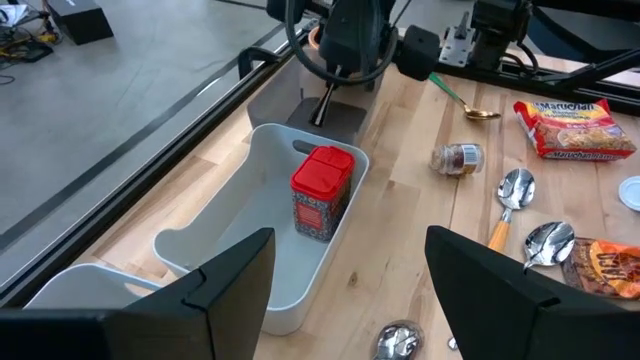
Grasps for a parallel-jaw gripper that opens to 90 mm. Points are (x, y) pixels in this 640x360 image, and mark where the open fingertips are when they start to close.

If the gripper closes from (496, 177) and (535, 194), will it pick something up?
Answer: Yes

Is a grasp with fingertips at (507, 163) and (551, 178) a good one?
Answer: No

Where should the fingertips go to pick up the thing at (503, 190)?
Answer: [[490, 184], [537, 201]]

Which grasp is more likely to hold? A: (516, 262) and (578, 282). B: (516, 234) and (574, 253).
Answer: B

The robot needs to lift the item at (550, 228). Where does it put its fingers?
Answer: [[520, 228], [572, 267]]

